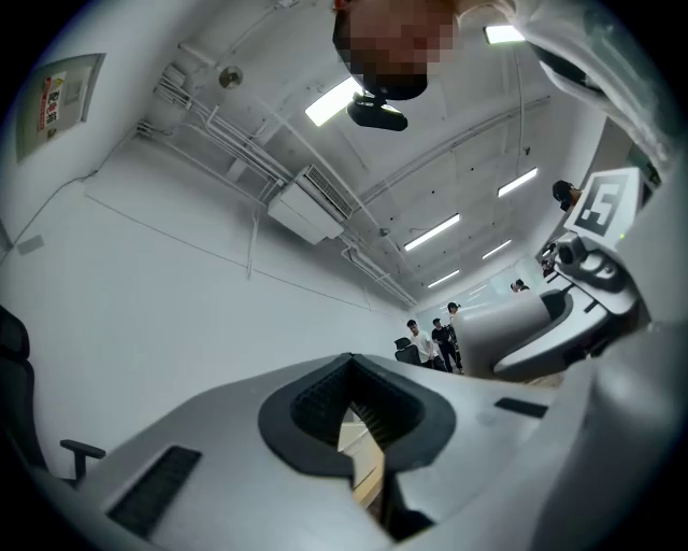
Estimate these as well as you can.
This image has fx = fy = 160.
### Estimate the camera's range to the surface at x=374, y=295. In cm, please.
402.2 centimetres

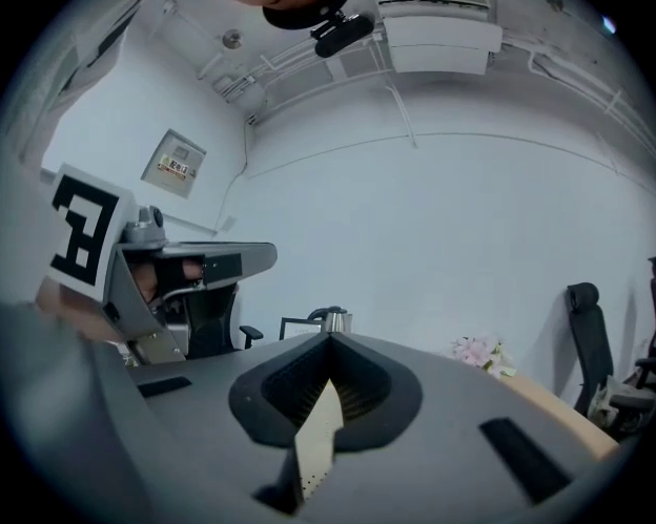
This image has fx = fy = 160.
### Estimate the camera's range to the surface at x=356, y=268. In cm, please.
90.1 centimetres

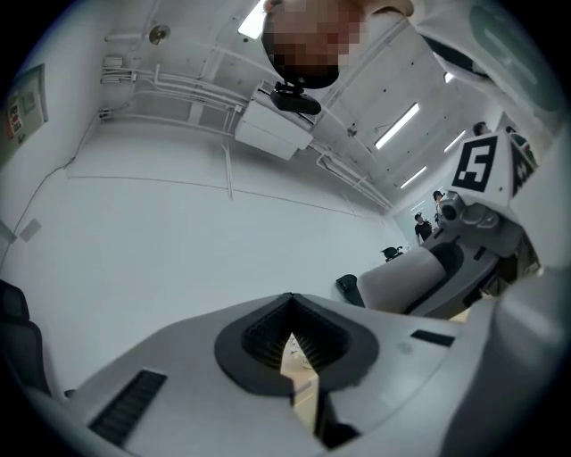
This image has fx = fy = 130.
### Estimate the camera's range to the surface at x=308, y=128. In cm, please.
160.3 centimetres

